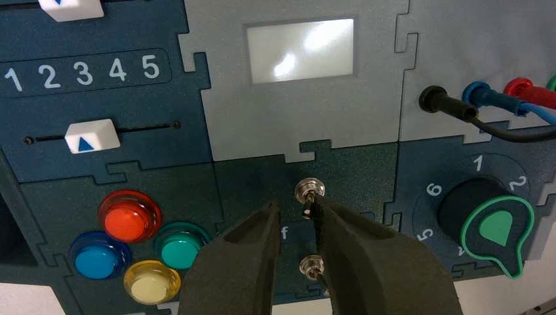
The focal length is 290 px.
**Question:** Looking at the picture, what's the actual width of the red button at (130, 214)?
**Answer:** I'd put it at 0.032 m.

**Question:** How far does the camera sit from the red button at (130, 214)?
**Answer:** Maybe 0.148 m.

